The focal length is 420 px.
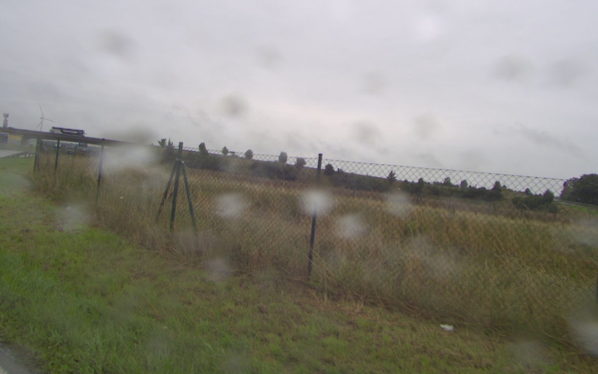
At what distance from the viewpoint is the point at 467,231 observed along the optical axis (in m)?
29.3

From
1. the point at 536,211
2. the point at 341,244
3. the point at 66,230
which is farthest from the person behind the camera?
the point at 536,211

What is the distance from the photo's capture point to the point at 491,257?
2733 cm

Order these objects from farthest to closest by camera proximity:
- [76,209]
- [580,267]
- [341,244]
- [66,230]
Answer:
[580,267] > [76,209] > [66,230] > [341,244]

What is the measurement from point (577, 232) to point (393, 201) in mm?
13275

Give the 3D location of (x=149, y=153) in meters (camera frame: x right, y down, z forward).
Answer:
(-2.67, -0.57, 7.47)

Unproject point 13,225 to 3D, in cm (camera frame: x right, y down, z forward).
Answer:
(-536, 69, 789)

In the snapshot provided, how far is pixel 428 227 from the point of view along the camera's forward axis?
2936 centimetres

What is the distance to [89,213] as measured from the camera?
9.28 m

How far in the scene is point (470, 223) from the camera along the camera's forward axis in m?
30.0

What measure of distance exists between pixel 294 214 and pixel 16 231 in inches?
921

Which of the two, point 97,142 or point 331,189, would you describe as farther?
point 331,189

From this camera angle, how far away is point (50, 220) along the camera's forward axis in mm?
8746

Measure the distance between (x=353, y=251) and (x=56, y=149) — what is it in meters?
9.96

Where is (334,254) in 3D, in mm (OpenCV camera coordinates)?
(556, 991, 6408)

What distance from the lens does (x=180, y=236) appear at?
6.61 m

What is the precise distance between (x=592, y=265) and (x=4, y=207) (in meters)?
31.4

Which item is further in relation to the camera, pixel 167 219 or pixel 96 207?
pixel 96 207

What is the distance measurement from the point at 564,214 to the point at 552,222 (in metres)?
4.47

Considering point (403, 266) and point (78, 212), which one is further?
point (78, 212)

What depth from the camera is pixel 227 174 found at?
157 ft

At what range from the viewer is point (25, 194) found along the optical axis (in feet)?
41.0

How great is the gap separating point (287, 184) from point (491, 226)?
737 inches
